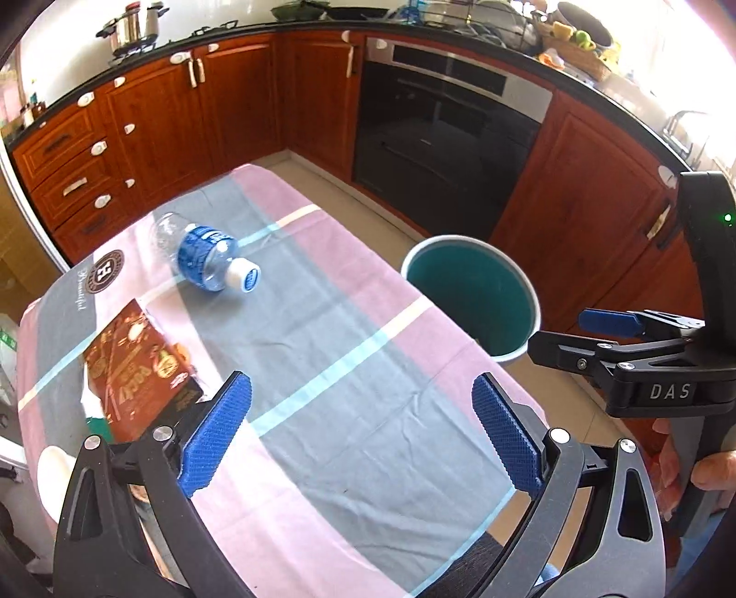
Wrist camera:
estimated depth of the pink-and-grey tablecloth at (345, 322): 28 cm.
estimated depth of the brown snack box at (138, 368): 18 cm.
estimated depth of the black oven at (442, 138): 68 cm.
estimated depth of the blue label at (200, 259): 24 cm.
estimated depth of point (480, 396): 10 cm.
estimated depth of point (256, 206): 38 cm.
